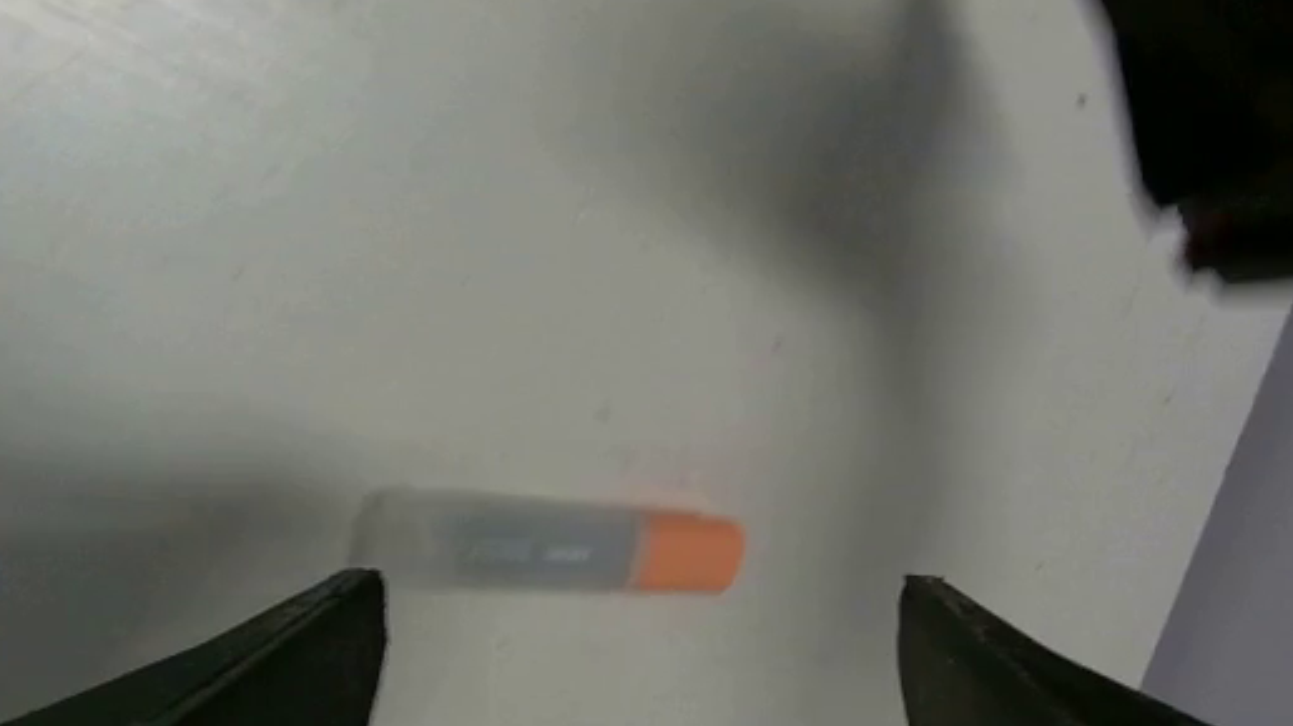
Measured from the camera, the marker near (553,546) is 250 mm away.
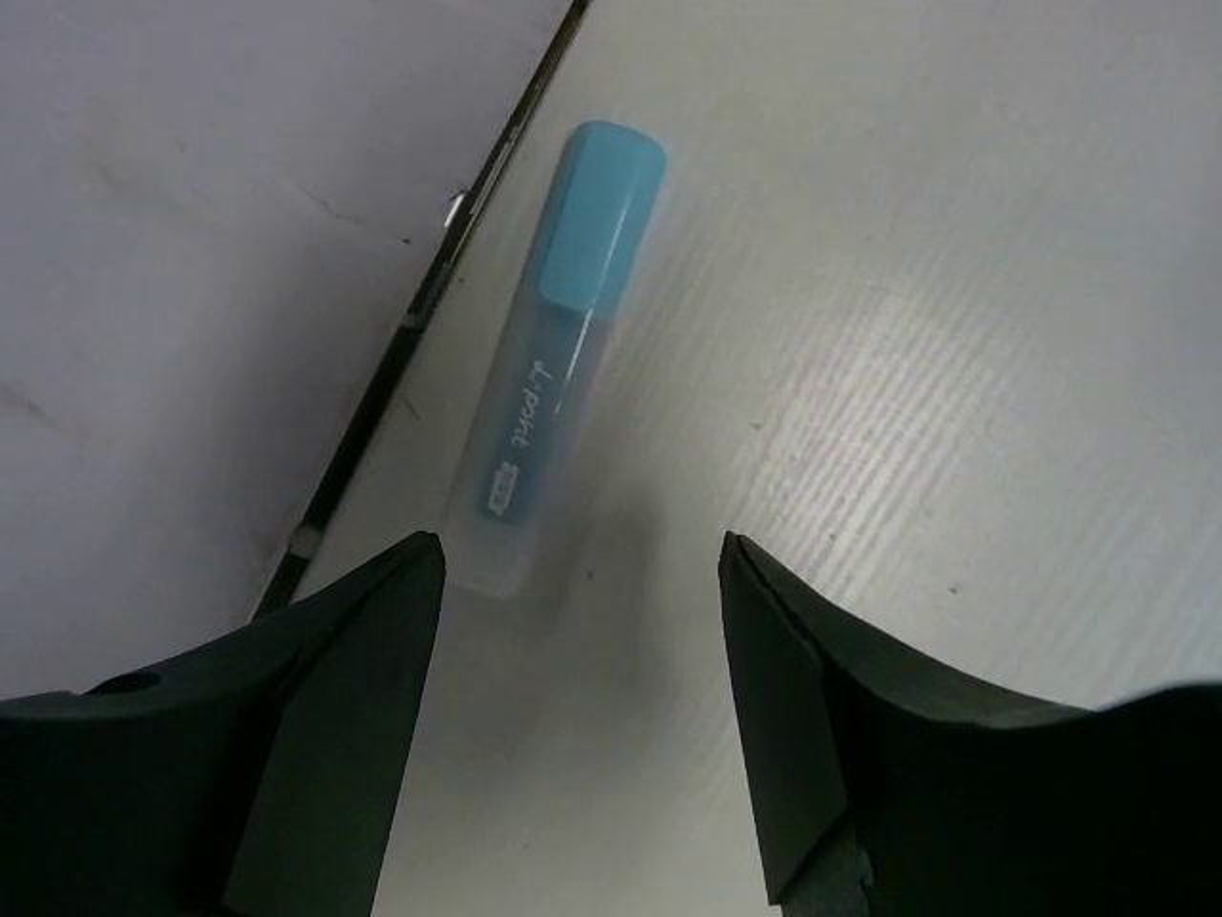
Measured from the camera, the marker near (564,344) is 180 mm away.
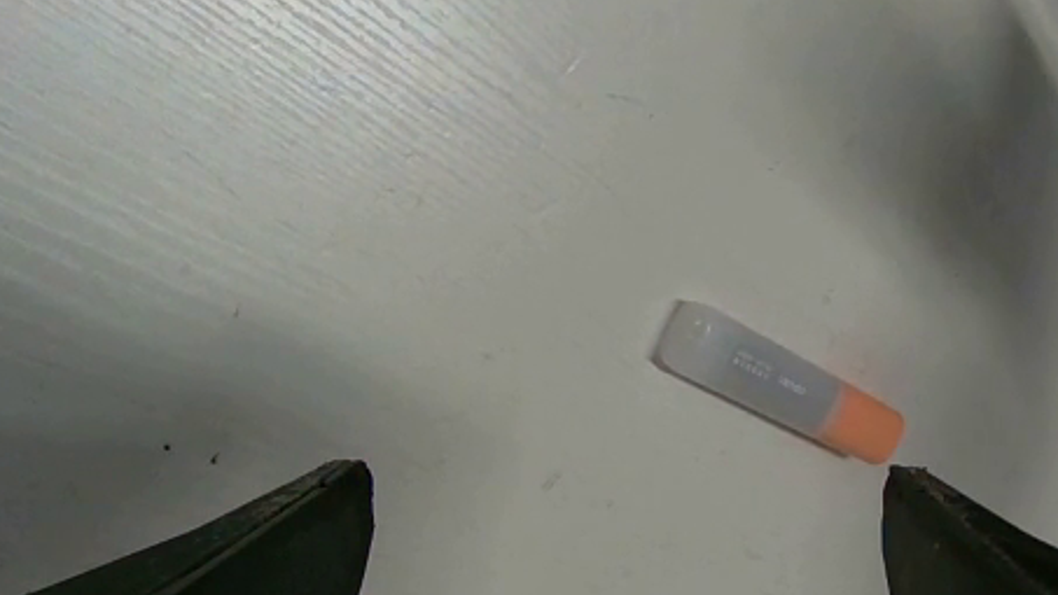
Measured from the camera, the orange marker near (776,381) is 309 mm away.
